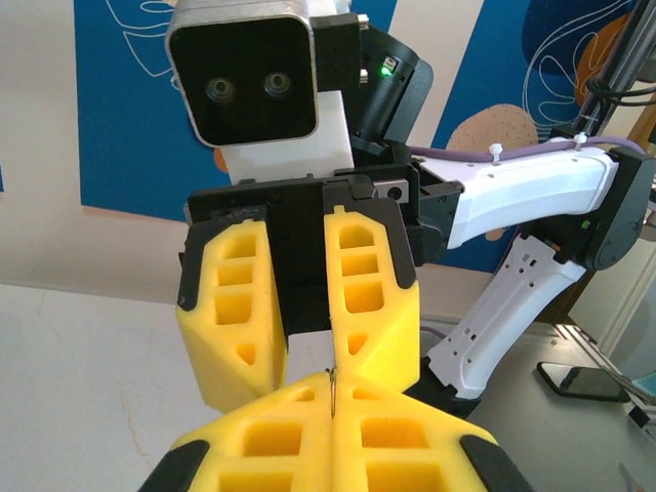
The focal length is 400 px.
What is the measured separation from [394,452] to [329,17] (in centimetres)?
12.0

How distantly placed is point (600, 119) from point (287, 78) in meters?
0.695

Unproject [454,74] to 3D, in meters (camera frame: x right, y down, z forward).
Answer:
(0.195, -0.265, 0.620)

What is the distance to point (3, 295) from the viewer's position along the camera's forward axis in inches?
24.18

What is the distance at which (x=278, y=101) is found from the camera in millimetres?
134

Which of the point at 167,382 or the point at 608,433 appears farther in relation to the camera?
the point at 608,433

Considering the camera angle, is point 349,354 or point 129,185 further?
point 129,185

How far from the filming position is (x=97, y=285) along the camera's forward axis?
72.8cm

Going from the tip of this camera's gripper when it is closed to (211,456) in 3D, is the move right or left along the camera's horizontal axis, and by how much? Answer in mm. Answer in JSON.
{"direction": "left", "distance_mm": 19}

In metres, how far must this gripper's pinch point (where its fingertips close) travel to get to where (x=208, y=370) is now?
0.036

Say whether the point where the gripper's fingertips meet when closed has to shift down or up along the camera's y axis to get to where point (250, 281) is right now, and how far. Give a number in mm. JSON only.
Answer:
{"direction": "up", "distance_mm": 24}

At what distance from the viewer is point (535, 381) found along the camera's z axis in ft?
2.478

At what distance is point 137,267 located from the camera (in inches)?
28.34

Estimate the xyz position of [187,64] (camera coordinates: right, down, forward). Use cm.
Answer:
(-4.3, -5.5, 12.1)

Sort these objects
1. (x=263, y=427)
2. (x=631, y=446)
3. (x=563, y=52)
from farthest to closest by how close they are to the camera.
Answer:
(x=631, y=446) > (x=563, y=52) > (x=263, y=427)

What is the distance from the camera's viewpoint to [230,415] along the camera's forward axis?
0.072 m

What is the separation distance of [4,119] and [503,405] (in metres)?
0.897

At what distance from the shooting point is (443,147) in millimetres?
676

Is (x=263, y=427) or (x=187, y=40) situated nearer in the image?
(x=263, y=427)

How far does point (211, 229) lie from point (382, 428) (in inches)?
3.47

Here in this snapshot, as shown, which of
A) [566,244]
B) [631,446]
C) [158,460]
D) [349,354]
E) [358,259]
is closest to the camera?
[349,354]

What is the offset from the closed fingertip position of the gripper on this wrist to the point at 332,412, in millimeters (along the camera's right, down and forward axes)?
(-1, -5, -21)

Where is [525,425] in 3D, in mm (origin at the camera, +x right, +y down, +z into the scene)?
(322, 296, 654)

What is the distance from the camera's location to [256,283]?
116 millimetres

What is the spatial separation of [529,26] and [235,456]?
2.358 ft

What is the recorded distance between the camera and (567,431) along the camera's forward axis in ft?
2.184
